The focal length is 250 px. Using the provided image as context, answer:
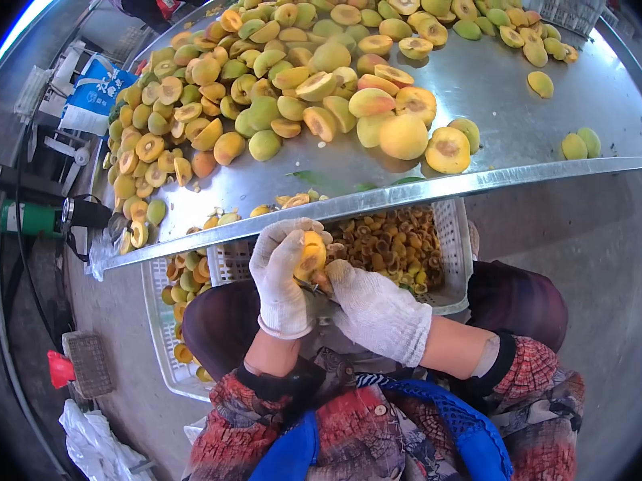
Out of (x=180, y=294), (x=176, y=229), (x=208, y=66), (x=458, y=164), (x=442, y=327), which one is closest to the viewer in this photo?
(x=442, y=327)

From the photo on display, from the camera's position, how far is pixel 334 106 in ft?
1.044

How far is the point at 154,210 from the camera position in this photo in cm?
46.1

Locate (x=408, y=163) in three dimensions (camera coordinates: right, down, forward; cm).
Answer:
(12.8, -11.3, 33.4)

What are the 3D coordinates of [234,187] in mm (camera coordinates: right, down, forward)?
(-158, -95, 419)

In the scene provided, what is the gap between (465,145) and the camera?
27.7 cm

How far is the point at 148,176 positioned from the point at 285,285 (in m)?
0.483

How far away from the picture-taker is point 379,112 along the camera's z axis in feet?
0.936

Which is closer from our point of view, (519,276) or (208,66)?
(519,276)

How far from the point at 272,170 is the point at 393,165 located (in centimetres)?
19.8

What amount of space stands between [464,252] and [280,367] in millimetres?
370

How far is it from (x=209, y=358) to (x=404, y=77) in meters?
0.553

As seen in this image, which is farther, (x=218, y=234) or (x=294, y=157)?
(x=294, y=157)

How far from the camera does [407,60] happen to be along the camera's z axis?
35.1cm

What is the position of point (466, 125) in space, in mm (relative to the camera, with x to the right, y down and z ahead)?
(214, -169, 286)

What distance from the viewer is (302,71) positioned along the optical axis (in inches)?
12.63

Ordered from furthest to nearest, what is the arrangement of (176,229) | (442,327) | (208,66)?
(176,229)
(208,66)
(442,327)

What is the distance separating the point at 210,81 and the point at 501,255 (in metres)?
0.885

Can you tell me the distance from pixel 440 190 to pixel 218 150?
375mm

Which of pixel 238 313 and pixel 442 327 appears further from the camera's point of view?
pixel 238 313

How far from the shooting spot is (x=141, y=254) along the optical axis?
1.367ft

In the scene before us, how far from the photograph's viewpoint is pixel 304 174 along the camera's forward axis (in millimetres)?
380

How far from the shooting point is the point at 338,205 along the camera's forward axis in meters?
0.305
